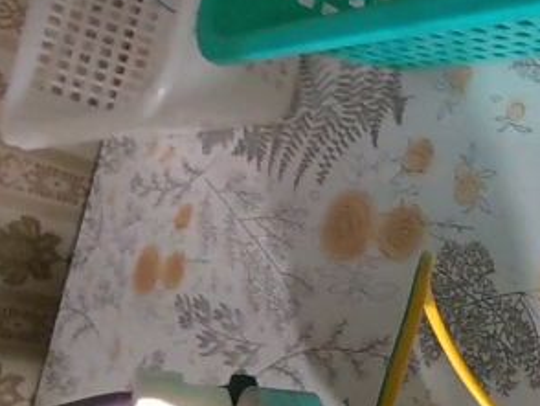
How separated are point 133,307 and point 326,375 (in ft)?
0.744

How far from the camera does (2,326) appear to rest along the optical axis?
712 millimetres

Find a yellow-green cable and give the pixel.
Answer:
(395,383)

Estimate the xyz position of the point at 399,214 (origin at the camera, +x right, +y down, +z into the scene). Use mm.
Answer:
(65, 6, 358)

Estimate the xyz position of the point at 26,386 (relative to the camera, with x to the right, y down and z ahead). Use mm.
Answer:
(-238, 181, 727)

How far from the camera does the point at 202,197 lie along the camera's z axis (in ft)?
1.691

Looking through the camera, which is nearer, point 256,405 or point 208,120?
point 256,405

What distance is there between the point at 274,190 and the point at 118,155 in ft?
0.796

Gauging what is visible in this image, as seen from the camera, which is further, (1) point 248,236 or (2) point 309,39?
(1) point 248,236

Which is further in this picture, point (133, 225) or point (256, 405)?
point (133, 225)

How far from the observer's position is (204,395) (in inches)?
8.36

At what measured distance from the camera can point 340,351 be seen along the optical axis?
1.203 feet

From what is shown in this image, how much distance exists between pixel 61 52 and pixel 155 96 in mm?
249

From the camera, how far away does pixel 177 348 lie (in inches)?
19.34

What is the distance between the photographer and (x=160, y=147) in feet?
1.927

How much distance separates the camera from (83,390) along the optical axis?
58.5 centimetres

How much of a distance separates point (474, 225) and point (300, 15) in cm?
13.6

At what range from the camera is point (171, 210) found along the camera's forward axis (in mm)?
547
